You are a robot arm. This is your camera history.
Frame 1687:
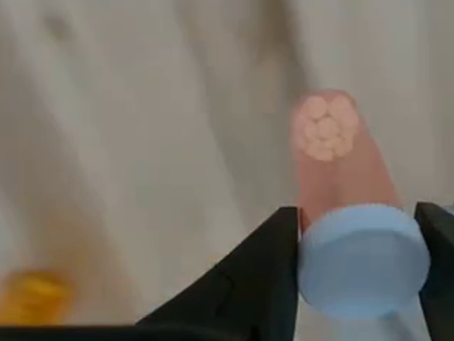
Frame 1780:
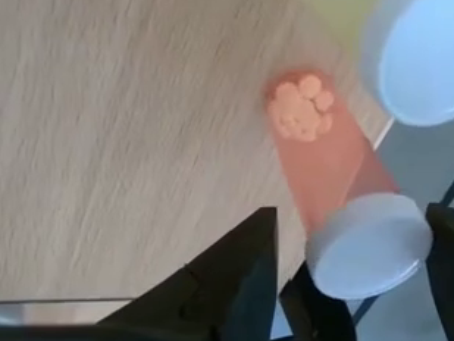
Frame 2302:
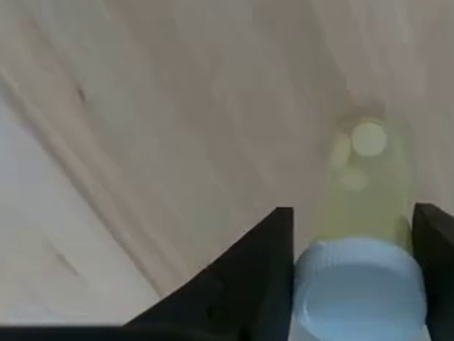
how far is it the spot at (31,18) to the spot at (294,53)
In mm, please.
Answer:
92 mm
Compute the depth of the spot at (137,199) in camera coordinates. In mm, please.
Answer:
208 mm
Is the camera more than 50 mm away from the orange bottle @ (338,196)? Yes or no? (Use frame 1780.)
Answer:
yes
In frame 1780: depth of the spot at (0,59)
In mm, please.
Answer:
115 mm
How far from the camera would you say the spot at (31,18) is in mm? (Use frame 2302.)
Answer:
164 mm
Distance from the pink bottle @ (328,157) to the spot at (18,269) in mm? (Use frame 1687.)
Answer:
220 mm
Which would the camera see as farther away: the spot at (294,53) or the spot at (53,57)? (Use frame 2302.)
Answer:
the spot at (53,57)
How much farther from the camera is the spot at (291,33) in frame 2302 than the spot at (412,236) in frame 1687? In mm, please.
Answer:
40 mm
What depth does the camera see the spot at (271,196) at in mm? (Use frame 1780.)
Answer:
170 mm
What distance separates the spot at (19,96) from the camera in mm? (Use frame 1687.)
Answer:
237 mm
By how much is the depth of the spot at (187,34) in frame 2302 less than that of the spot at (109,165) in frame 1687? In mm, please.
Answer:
132 mm
